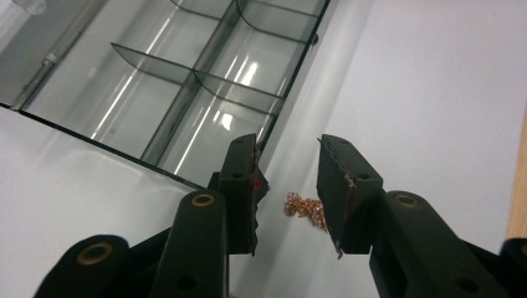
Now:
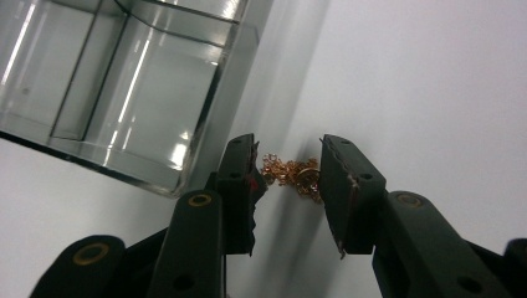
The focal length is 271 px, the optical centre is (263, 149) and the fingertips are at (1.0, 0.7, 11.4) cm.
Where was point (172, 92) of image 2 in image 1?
[223, 143]
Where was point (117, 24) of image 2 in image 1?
[192, 91]
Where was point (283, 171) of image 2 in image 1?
[302, 205]
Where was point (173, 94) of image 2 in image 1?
[223, 145]
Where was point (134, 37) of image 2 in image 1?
[200, 102]
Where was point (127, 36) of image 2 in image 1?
[196, 100]
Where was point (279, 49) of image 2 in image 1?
[303, 117]
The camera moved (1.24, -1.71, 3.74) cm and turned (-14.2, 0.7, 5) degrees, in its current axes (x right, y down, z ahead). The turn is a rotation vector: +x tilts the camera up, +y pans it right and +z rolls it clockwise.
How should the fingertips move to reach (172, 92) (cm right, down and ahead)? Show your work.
Match in image 1: (223, 143)
Lens distortion: small
With the camera's turn undone = (223, 143) rotated by (14.2, -0.7, -5) degrees = (215, 78)
Disparity in x = 215 − 172 = 43 px
Pixels from centre = 215 − 263 = -48 px
Depth = (focal length × move right − pixels from centre × move ahead) ÷ disparity = (271 × 1.24 − (-48) × 3.74) ÷ 43 = (336.04 − (-179.52)) ÷ 43 = 515.56 ÷ 43 = 12.0 cm
Right of the camera = (x − centre x) × depth ÷ focal length = (172 − 263) × 12.0 ÷ 271 = -4.0 cm
Down from the camera = (y − centre y) × depth ÷ focal length = (92 − 149) × 12.0 ÷ 271 = -2.5 cm
From the fingertips = (right, down, depth) − fingertips = (-4.0, -2.5, 12.0) − (1.0, 0.7, 11.4) = (-5.0, -3.2, 0.6) cm
Between the fingers? no
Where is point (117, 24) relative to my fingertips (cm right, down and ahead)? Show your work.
Match in image 1: (192, 91)
Lens distortion: small
With the camera's turn undone = (192, 91) rotated by (14.2, -0.7, -5) degrees = (174, 22)
Disparity in x = 174 − 117 = 57 px
Pixels from centre = 174 − 263 = -89 px
Depth = (focal length × move right − pixels from centre × move ahead) ÷ disparity = (271 × 1.24 − (-89) × 3.74) ÷ 57 = (336.04 − (-332.86)) ÷ 57 = 668.9 ÷ 57 = 11.7 cm
Right of the camera = (x − centre x) × depth ÷ focal length = (117 − 263) × 11.7 ÷ 271 = -6.3 cm
Down from the camera = (y − centre y) × depth ÷ focal length = (24 − 149) × 11.7 ÷ 271 = -5.4 cm
From the fingertips = (right, down, depth) − fingertips = (-6.3, -5.4, 11.7) − (1.0, 0.7, 11.4) = (-7.3, -6.1, 0.3) cm
Between the fingers? no
